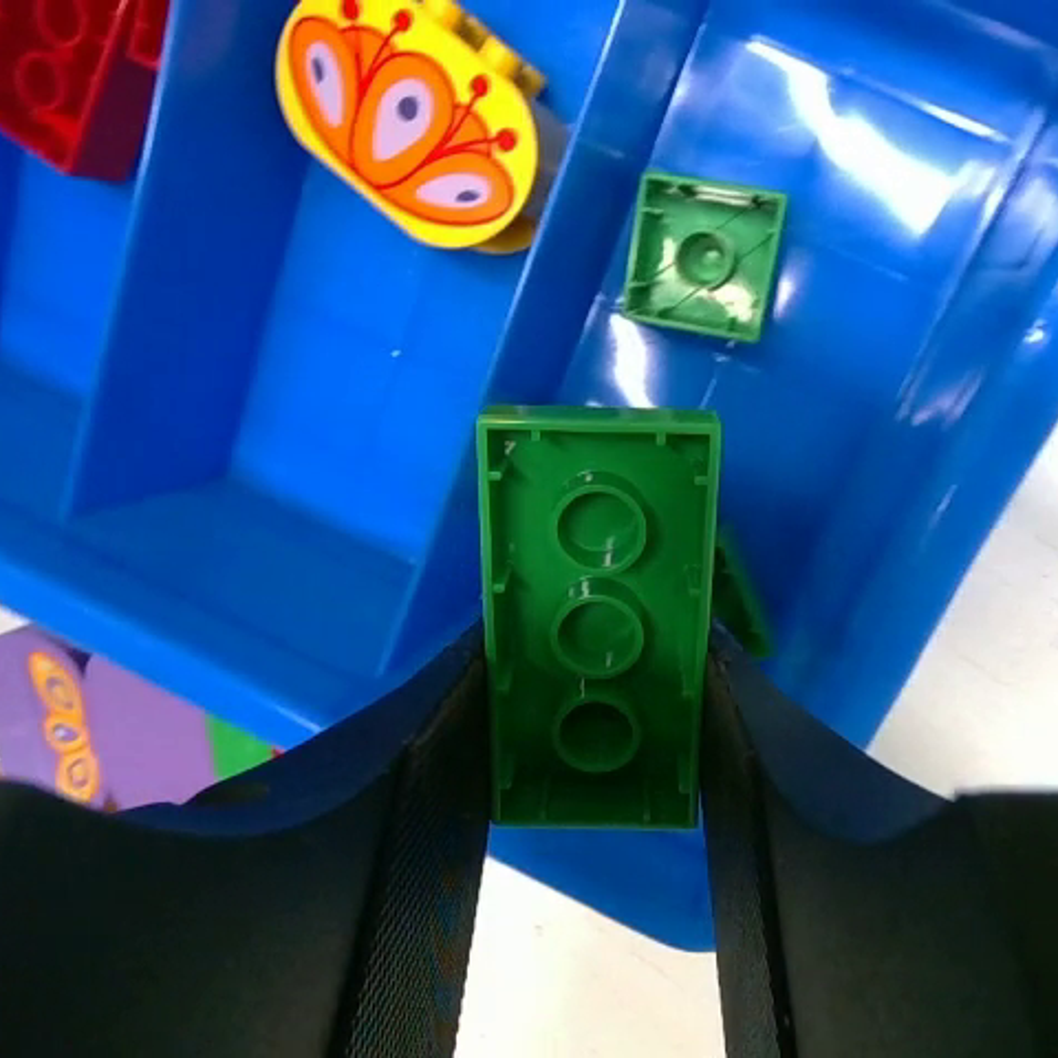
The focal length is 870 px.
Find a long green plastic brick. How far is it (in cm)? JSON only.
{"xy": [596, 494], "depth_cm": 11.9}
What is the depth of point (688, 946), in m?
0.166
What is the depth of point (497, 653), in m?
0.123
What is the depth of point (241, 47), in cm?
18.1
